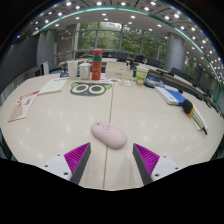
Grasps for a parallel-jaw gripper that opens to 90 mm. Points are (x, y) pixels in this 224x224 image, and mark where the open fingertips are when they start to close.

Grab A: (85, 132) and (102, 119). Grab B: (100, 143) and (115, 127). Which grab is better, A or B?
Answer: B

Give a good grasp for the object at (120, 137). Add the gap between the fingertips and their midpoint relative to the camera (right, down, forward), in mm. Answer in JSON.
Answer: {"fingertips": [[93, 140], [112, 123]], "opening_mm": 84, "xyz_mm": [-24, 56, 245]}

